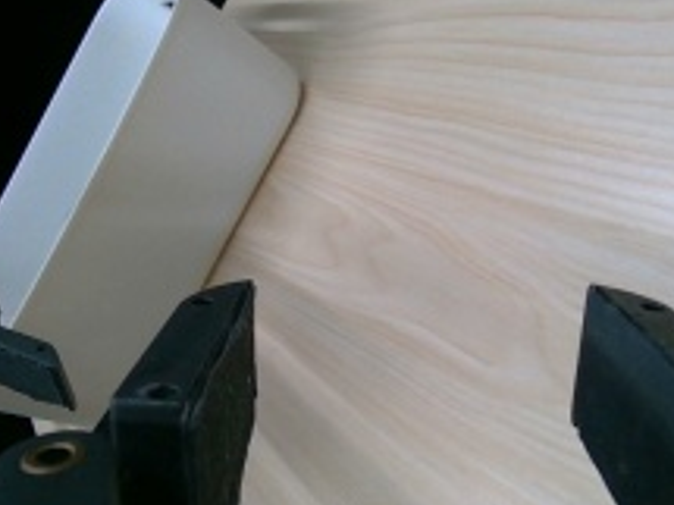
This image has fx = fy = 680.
The distance between the lens and the white bin at <133, 174> is 368 millimeters.
From the look of it, the spot at pixel <264, 205> is 409 millimeters from the camera.
The spot at pixel <139, 428> has a depth from the camera of 69 millimeters.
From the viewpoint of this photo, the spot at pixel <462, 387> is 242 millimeters away.
In this photo, of the spot at pixel <531, 67> and the spot at pixel <286, 67>, the one closer to the camera is the spot at pixel <531, 67>.
Comparing the spot at pixel <14, 246> with the spot at pixel <503, 196>, the nearer to the camera is the spot at pixel <503, 196>.
The estimated distance from the spot at pixel <531, 67> to the white bin at <133, 174> is 210 millimeters.
